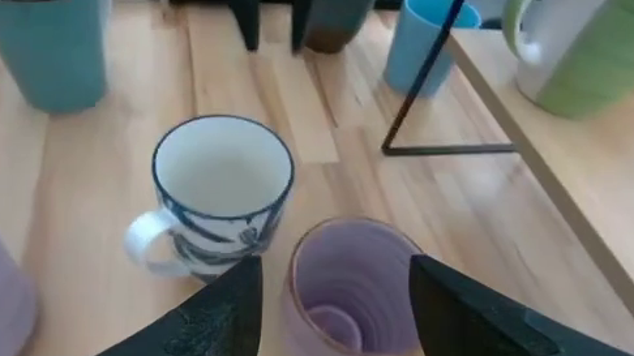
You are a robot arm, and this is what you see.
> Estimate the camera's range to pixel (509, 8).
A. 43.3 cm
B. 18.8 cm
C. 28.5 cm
C.
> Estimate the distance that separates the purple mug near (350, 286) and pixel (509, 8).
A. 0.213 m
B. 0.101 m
A.
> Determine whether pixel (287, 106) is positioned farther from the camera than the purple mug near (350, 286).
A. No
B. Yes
B.
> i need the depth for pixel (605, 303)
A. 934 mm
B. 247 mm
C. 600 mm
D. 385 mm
D.
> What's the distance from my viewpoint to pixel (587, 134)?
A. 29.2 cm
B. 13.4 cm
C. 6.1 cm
A.
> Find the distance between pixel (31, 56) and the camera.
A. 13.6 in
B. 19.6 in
A.
